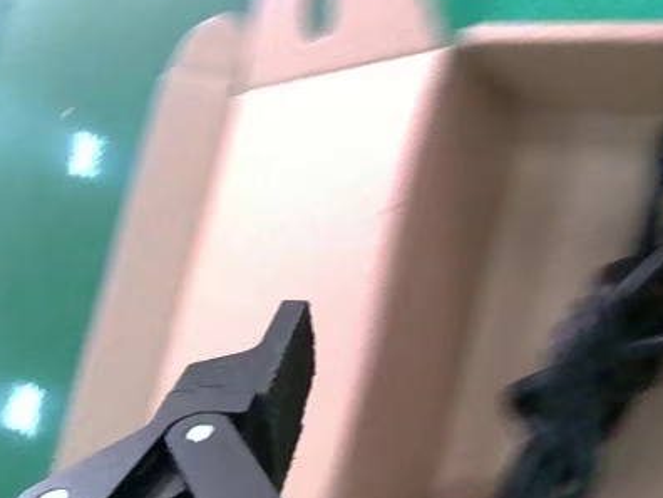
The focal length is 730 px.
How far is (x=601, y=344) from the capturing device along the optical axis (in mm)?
223

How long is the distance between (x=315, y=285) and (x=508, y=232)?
77 mm

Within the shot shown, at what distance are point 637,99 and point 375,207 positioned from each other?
0.100m

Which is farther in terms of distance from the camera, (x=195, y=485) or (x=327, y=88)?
(x=327, y=88)

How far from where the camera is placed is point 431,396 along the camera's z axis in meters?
0.263

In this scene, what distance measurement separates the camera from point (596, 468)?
23.5cm

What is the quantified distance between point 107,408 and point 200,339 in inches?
2.50

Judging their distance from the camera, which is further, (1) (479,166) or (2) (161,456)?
(1) (479,166)

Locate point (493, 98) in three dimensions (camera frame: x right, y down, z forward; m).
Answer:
(0.061, -0.057, 0.273)

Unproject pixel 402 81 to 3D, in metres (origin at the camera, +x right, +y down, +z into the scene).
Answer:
(0.027, -0.060, 0.267)

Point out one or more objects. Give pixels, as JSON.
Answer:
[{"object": "twisted black power cord", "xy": [616, 329]}]

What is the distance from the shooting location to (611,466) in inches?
9.16

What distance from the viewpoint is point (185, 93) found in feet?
1.247

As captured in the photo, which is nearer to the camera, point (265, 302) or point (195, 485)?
point (195, 485)

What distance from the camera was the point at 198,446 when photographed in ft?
0.364

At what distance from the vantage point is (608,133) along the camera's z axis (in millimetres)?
265

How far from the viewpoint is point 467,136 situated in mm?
267

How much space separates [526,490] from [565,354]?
0.152ft
